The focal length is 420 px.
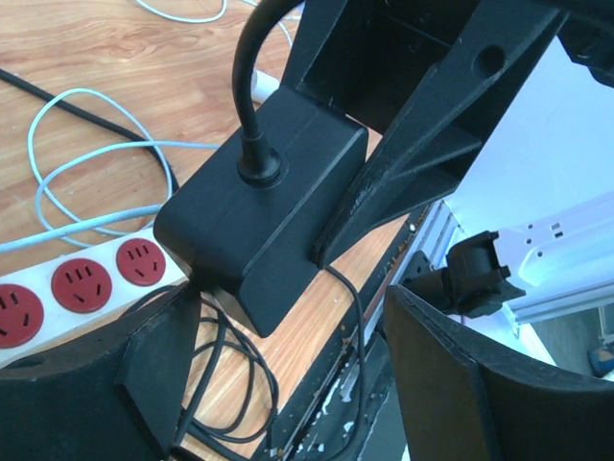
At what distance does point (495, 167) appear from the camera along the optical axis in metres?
0.77

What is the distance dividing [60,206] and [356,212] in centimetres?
25.9

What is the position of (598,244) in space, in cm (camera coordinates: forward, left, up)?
(41.3, -28.7, -1.4)

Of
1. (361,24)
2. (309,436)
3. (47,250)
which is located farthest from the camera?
(309,436)

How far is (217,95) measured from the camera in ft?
1.56

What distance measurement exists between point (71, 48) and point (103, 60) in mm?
28

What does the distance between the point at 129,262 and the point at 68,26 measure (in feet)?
0.79

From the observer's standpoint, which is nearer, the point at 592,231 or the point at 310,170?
the point at 310,170

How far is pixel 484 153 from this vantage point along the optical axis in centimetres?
76.3

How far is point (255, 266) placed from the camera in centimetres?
10.4

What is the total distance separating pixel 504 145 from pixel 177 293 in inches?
29.64

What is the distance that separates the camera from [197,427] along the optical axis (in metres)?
0.30

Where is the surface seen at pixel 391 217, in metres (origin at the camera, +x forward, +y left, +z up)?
(0.165, -0.033, 0.005)

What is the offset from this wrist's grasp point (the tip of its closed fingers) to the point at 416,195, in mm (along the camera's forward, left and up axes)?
(22, -50, 34)

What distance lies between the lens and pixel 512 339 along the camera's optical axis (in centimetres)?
76.8

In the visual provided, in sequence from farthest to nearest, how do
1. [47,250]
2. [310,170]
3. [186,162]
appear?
[186,162] → [47,250] → [310,170]

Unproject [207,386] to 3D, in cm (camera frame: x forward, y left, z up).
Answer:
(32.6, 8.0, -12.4)

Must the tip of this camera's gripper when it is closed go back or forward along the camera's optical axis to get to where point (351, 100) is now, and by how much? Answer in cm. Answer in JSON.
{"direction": "forward", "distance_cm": 4.1}

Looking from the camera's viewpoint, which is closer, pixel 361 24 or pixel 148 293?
pixel 361 24

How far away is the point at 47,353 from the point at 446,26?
0.518ft

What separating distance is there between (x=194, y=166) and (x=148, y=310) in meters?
0.32

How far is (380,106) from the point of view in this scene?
0.19 meters

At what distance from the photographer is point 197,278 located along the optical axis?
11.2 cm

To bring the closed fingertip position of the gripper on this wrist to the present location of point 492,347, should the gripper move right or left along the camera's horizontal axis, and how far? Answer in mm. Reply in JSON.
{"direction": "right", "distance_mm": 45}

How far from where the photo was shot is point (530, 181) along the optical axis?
2.461 feet

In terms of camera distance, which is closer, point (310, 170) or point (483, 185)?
point (310, 170)

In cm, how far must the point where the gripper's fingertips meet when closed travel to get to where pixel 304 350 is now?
28.4
